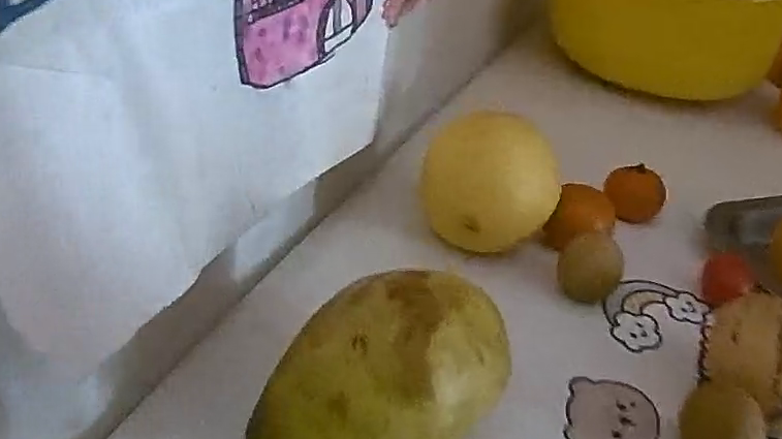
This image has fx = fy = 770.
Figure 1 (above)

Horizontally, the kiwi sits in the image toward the right.
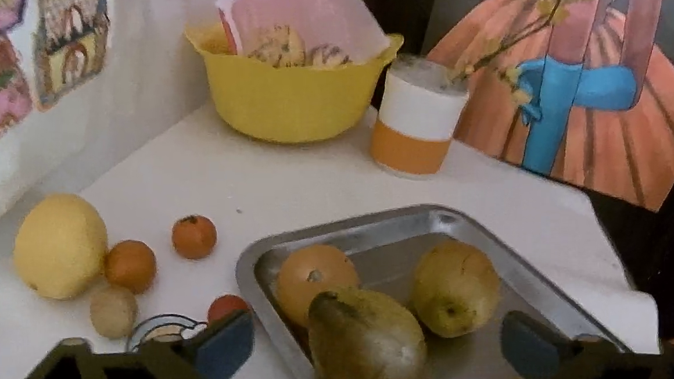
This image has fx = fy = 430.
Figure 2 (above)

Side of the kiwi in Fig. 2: left.
